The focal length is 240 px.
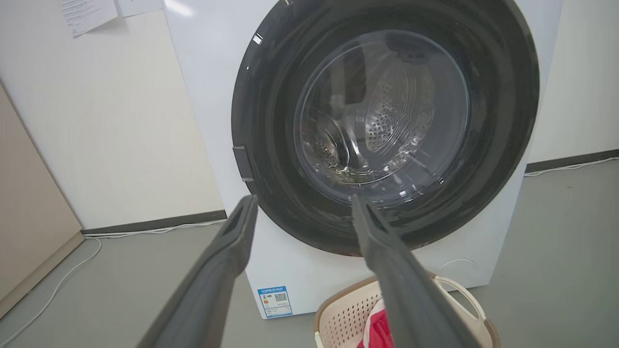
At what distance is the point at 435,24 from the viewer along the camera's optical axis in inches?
13.08

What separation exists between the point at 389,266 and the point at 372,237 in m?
0.01

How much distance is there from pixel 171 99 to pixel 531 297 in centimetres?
126.8

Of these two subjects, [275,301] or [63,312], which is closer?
[275,301]

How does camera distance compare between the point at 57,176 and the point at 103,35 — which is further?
the point at 57,176

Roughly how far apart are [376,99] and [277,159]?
21.3cm

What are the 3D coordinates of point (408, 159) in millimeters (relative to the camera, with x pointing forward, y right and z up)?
(477, 204, 14)

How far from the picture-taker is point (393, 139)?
47.0 cm

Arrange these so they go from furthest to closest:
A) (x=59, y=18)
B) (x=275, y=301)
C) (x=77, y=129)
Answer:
(x=77, y=129)
(x=59, y=18)
(x=275, y=301)

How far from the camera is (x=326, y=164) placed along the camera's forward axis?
1.524ft

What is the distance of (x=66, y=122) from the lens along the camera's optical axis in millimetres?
886

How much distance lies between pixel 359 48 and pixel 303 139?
17.5 centimetres

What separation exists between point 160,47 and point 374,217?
3.265 feet

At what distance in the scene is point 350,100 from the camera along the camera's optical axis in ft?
1.41

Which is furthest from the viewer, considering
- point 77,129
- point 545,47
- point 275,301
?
point 77,129

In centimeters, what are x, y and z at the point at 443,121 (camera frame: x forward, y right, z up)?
(43.1, 24.8, 8.2)

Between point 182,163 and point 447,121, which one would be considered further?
point 182,163

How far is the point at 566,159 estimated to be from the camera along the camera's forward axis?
1002 mm

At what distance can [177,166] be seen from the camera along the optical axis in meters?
1.03

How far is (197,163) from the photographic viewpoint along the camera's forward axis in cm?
102.3

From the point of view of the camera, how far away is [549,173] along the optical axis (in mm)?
1050

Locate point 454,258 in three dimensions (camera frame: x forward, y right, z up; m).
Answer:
(0.551, 0.346, -0.220)

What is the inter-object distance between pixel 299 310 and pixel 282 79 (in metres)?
0.54
